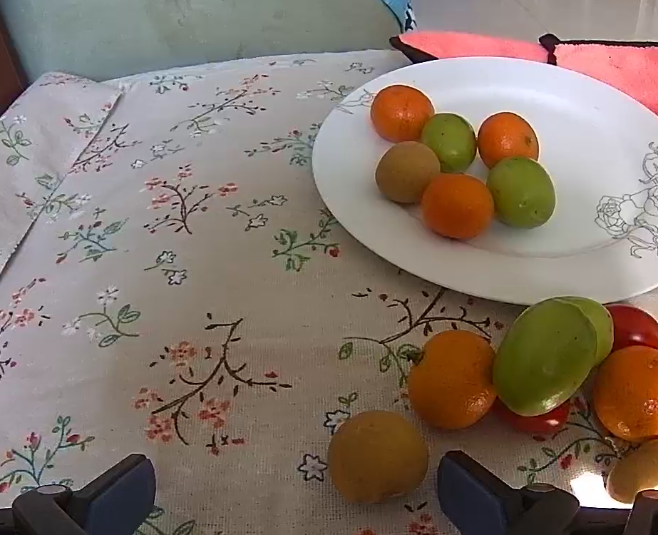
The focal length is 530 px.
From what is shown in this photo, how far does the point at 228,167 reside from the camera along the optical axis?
0.292m

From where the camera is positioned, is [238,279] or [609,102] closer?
[238,279]

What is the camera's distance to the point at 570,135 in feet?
0.908

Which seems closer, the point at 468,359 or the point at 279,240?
the point at 468,359

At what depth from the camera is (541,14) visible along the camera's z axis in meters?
1.357

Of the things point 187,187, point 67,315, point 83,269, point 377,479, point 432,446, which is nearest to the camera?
point 377,479

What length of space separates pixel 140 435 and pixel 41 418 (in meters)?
0.047

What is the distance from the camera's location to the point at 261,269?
0.229 m

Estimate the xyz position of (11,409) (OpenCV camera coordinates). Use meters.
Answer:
(-0.132, 0.056, 0.187)

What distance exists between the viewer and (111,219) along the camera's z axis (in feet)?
0.886

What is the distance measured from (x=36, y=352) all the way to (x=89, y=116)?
8.31 inches

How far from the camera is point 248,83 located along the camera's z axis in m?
0.375

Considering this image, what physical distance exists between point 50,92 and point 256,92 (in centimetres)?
15.4

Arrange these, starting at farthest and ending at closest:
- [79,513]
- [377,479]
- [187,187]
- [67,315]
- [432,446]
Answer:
[187,187], [67,315], [432,446], [377,479], [79,513]

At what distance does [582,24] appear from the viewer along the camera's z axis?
1312 mm

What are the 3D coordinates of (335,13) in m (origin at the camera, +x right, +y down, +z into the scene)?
(0.007, -0.198, 0.383)

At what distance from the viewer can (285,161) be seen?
0.291 metres

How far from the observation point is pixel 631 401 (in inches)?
5.71

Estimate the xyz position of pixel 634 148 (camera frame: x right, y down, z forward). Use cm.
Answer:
(17.0, -7.0, 25.7)

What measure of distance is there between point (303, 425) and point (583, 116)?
24.4 cm

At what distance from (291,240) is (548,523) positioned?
0.586ft

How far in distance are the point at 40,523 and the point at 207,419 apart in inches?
4.03

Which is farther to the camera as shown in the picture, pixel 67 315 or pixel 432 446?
pixel 67 315
